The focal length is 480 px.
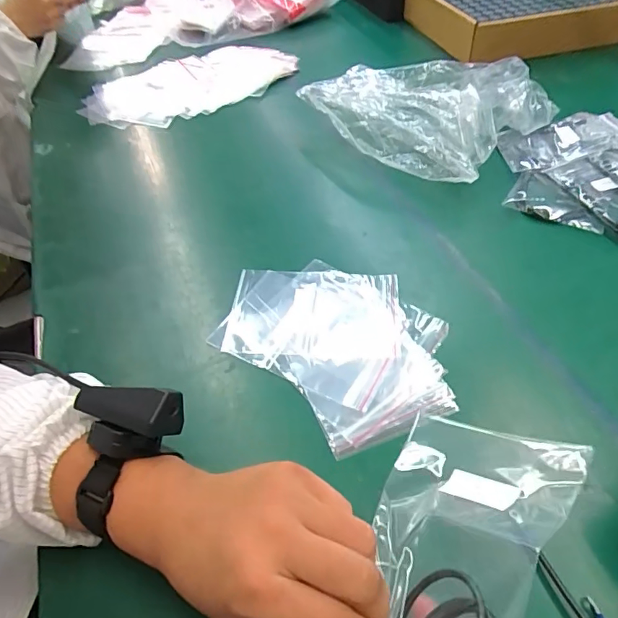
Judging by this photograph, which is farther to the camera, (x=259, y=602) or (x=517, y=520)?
(x=517, y=520)

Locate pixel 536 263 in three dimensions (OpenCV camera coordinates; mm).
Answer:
(259, -52, 544)

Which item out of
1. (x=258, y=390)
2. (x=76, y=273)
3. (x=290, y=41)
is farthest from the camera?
(x=290, y=41)

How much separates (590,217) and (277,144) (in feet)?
1.514

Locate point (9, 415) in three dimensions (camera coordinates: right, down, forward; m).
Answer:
(-0.206, 0.073, 0.331)

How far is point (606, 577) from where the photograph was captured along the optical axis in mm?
332

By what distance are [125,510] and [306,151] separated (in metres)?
0.593

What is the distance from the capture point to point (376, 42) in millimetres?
1069

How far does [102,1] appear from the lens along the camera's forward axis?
1.327 m

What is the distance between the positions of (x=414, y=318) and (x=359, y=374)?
3.63 inches

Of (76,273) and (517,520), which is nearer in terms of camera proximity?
(517,520)

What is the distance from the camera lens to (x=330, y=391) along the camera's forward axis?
43.9cm

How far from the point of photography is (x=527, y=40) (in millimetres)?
896

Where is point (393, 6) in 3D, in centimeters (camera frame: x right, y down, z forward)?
(22.2, -79.1, 125.2)

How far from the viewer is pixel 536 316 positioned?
0.494 metres

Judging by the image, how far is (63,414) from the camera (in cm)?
32.8

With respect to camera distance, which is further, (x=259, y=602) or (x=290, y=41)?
(x=290, y=41)

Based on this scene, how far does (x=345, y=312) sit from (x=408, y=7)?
86.7 cm

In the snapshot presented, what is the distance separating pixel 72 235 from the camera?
615mm

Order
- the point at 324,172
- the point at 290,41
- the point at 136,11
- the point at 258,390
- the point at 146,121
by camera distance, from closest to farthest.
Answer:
the point at 258,390 → the point at 324,172 → the point at 146,121 → the point at 290,41 → the point at 136,11

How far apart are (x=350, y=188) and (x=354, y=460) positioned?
0.416 meters

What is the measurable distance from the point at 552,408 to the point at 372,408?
159mm

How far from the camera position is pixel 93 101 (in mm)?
862
